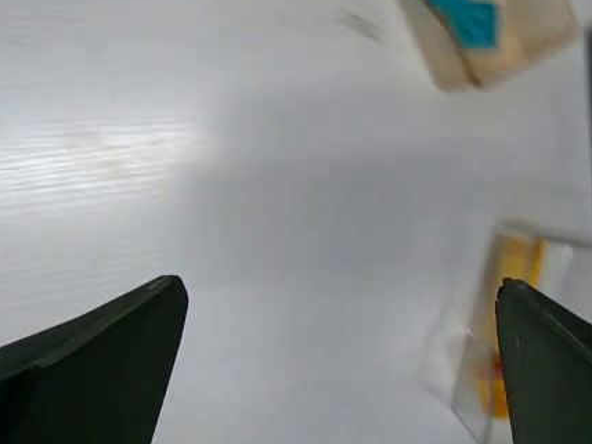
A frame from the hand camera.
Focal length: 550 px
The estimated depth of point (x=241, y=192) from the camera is 0.377 meters.
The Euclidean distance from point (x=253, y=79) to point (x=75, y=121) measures 0.116 meters.
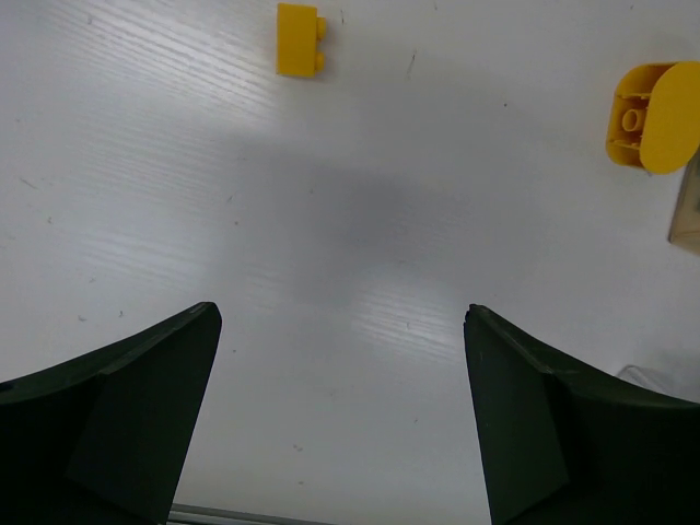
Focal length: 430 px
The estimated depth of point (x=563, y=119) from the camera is 0.271 meters.
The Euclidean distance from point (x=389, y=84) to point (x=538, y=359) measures 0.202 meters.
